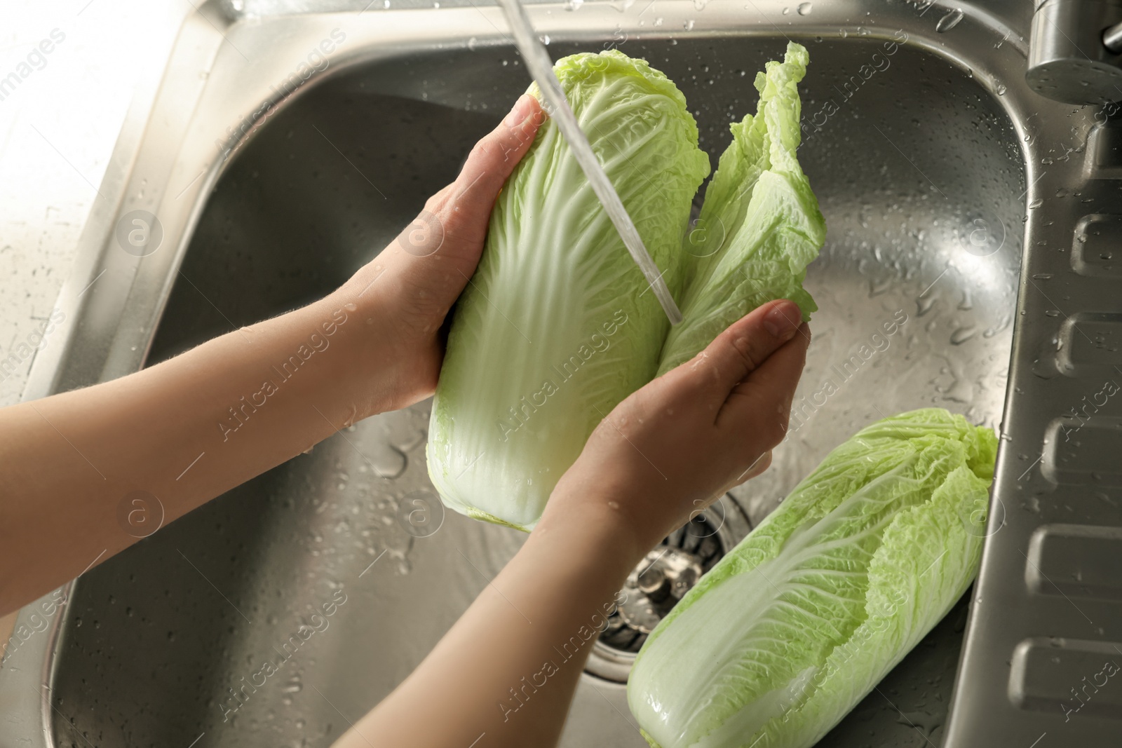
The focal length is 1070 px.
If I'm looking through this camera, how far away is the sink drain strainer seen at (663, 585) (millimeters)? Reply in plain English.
501 millimeters or so.
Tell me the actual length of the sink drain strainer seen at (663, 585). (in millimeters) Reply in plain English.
It measures roughly 105 millimeters.
